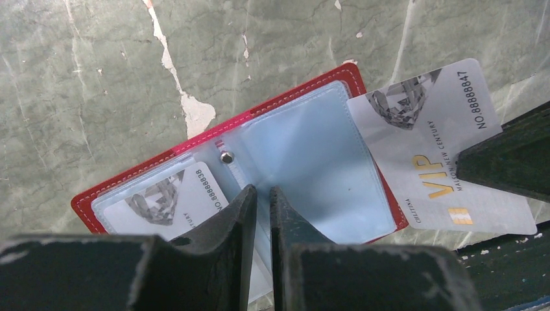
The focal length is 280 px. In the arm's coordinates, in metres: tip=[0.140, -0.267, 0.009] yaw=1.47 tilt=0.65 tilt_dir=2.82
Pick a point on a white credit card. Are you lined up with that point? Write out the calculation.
White credit card: pixel (427, 116)
Where the gripper would land if it went straight down: (261, 186)
Error right in the image ≈ 0.063 m
Error up in the image ≈ 0.043 m
Image right, in the arm's axes = (cos(yaw), sin(yaw)) = (cos(1.47), sin(1.47)) = (0.101, 0.995)
Image up, in the arm's axes = (-sin(yaw), cos(yaw)) = (-0.995, 0.101)
Move = error right × image right + error up × image up = 0.063 × (0.101, 0.995) + 0.043 × (-0.995, 0.101) = (-0.036, 0.067) m
Goal = tip + move = (0.140, -0.267) + (-0.036, 0.067) = (0.104, -0.200) m
Length of the move = √((-0.036)² + 0.067²) = 0.076 m
Lined up (within 0.02 m)? 0.076 ≥ 0.02, so no
